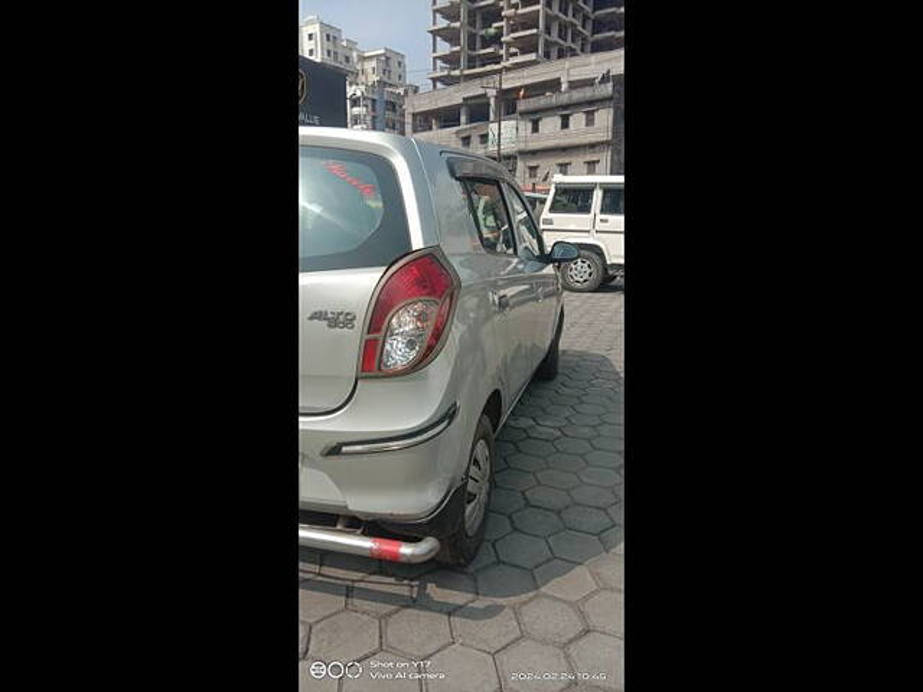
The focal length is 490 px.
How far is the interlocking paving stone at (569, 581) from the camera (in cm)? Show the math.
Opposite edges: (540, 593), (588, 566)
True size ≈ 21.0 cm
Apparent size = sqrt((588 - 540)^2 + (593 - 566)^2) = 55 px
Depth = focal length * true size / apparent size = 490 * 21.0 / 55 = 187.1 cm
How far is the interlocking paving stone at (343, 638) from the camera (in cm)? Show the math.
Opposite edges: (309, 638), (380, 635)
True size ≈ 22.6 cm
Apparent size = sqrt((380 - 309)^2 + (638 - 635)^2) = 71 px
Depth = focal length * true size / apparent size = 490 * 22.6 / 71 = 156.0 cm
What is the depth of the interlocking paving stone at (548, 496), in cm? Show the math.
Opposite edges: (525, 493), (570, 503)
True size ≈ 23.1 cm
Apparent size = sqrt((570 - 525)^2 + (503 - 493)^2) = 46 px
Depth = focal length * true size / apparent size = 490 * 23.1 / 46 = 246.1 cm
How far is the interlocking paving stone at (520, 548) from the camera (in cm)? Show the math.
Opposite edges: (495, 543), (550, 557)
True size ≈ 23.6 cm
Apparent size = sqrt((550 - 495)^2 + (557 - 543)^2) = 57 px
Depth = focal length * true size / apparent size = 490 * 23.6 / 57 = 202.9 cm
